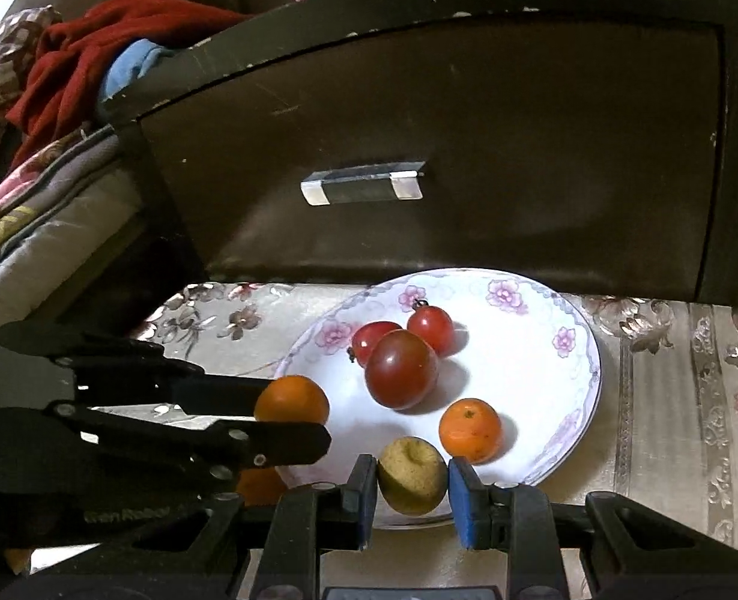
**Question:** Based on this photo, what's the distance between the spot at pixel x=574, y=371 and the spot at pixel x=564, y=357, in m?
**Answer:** ~0.015 meters

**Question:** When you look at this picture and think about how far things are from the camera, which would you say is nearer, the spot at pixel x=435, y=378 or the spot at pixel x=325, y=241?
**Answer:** the spot at pixel x=435, y=378

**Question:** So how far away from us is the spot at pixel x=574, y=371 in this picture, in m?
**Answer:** ~0.207 meters

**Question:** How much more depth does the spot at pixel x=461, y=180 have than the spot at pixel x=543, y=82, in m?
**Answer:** ~0.062 meters

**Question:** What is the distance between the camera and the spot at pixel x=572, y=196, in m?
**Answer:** ~0.247 meters

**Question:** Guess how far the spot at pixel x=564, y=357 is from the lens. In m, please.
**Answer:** ~0.220 meters

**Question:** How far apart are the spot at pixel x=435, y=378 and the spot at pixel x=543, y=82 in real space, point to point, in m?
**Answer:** ~0.176 meters

